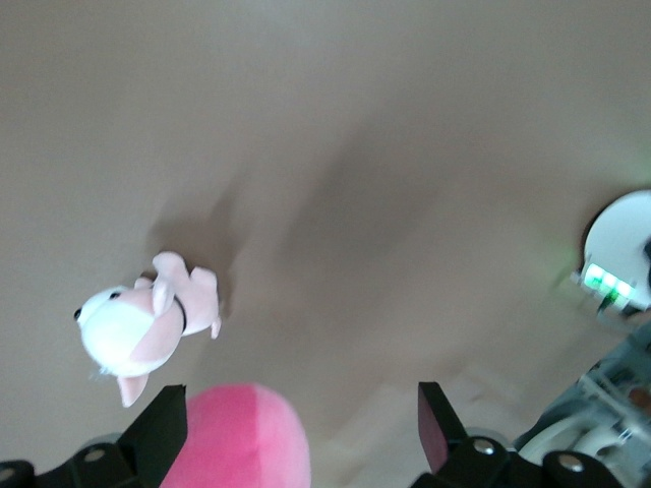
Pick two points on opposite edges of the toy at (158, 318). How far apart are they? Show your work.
Physical span ≈ 18.6 cm
Edges: (97, 360), (215, 280)
Span in the image = √((215 − 97)² + (360 − 280)²) = 143 px
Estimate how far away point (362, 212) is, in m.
0.574
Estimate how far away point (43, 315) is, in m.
0.588
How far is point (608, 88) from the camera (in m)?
0.533
